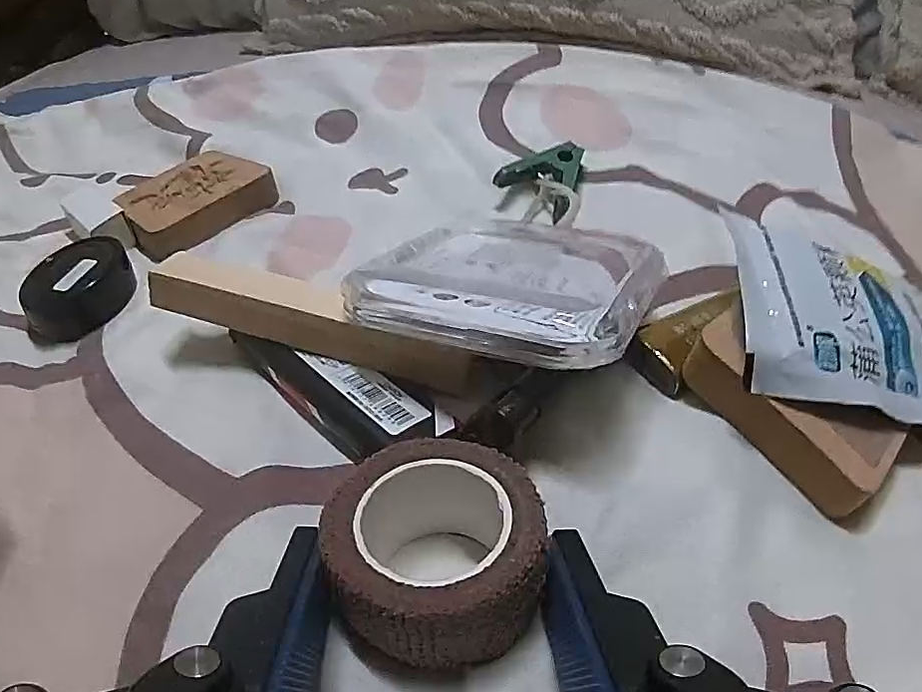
how wide would u say the brown bandage roll @ (435, 600) is ~0.038 m
